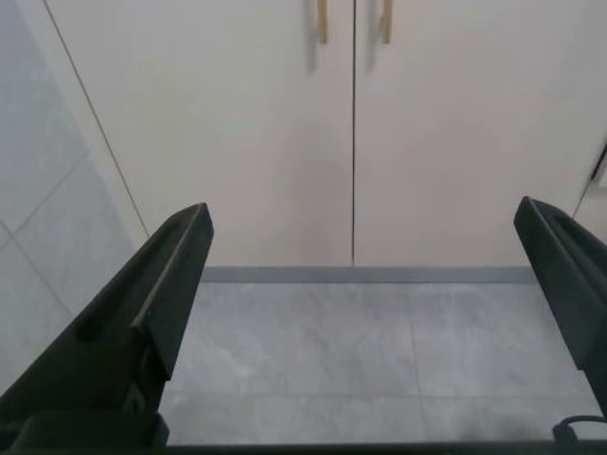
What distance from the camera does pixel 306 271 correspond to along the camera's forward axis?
3.218ft

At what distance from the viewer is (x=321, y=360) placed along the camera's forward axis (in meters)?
0.858

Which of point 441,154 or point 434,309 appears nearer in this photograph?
point 441,154

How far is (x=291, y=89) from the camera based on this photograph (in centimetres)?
62.9

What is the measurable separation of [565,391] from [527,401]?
0.083m

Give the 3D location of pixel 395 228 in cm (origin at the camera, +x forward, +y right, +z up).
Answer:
(80.5, 18.2, -0.2)

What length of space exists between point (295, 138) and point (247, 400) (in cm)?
51.2

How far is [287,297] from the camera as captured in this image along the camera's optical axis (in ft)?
3.251

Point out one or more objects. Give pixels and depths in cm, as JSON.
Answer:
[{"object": "cabinet doors", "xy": [353, 103], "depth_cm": 63.4}]

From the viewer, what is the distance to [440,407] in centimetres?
75.8

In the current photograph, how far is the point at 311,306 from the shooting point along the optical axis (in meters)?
0.965

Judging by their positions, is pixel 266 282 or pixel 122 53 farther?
pixel 266 282

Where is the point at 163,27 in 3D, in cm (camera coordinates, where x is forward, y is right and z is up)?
(58.5, -19.3, 27.7)

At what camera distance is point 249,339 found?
0.914 metres

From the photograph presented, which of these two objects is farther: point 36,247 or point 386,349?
point 386,349

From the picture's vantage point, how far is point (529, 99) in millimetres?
602

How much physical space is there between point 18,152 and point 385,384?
722mm

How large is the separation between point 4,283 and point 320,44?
529 mm
